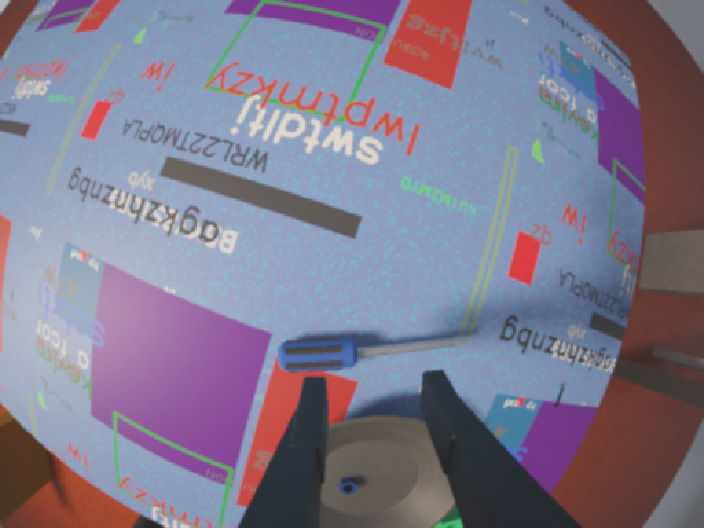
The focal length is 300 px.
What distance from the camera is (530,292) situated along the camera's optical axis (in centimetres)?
19.4

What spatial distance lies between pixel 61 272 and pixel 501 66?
0.412 metres

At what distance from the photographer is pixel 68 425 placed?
15.9 centimetres

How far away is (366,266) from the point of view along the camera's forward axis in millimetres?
183

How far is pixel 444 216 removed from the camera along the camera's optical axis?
0.616 feet

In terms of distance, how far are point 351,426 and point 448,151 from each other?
0.192m

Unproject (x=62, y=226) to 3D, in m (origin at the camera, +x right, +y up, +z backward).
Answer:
(-0.241, 0.031, -0.161)

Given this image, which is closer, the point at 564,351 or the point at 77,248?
the point at 77,248

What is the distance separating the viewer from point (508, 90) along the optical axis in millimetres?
193

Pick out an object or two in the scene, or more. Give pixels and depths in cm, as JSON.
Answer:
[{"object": "screwdriver", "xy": [345, 352], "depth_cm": 16.4}, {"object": "plate", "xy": [384, 476], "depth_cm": 18.1}, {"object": "nut", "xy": [348, 488], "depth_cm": 17.6}]

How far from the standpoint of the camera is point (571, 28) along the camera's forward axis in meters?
0.205

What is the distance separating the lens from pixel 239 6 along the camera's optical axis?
17.3cm

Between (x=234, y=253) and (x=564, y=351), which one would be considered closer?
(x=234, y=253)

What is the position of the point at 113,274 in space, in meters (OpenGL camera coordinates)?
(-0.174, -0.008, -0.167)

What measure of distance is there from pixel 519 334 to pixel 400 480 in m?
0.143

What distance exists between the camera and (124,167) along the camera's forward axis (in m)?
0.167

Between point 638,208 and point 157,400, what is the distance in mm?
485
